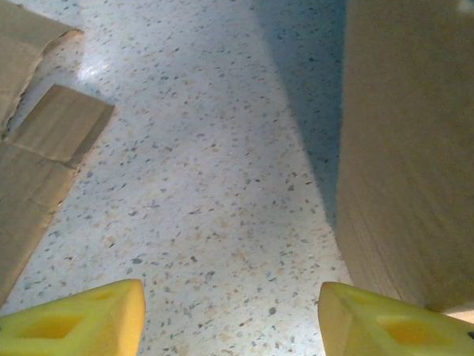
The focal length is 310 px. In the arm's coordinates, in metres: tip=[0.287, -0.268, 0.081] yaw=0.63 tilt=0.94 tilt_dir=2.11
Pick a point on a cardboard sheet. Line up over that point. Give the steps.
Cardboard sheet: at (24, 169)
Going straight down, the gripper lands at: (214, 314)
Gap right in the image ≈ -0.107 m
Gap up in the image ≈ 0.071 m
Image right, in the arm's axes = (cos(yaw), sin(yaw)) = (cos(0.63), sin(0.63)) = (0.808, 0.589)
Image up, in the arm's axes = (-sin(yaw), cos(yaw)) = (-0.589, 0.808)
Move = gap right × image right + gap up × image up = -0.107 × (0.808, 0.589) + 0.071 × (-0.589, 0.808) = (-0.128, -0.006) m
Target = tip + move = (0.287, -0.268) + (-0.128, -0.006) = (0.159, -0.274) m
Length of the move = √((-0.128)² + (-0.006)²) = 0.128 m
Lined up already (within 0.02 m)? 0.128 ≥ 0.02, so no
